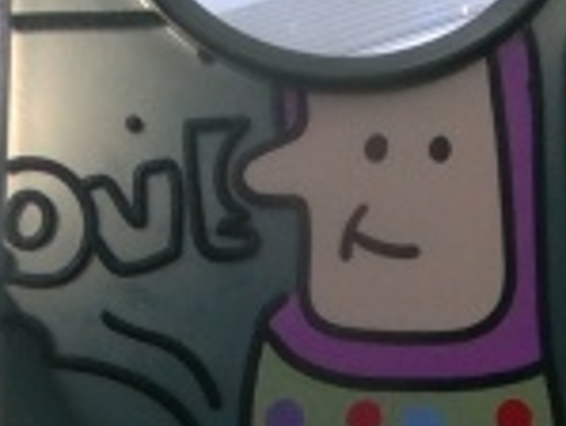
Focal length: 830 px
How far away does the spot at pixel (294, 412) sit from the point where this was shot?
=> about 0.075 m
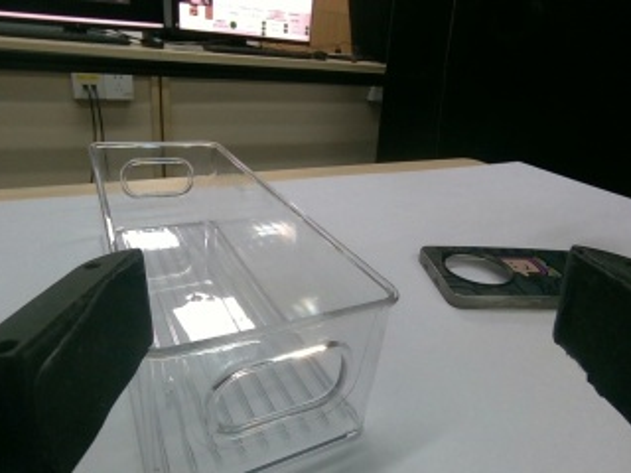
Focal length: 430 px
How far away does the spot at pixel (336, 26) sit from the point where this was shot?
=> about 2.277 m
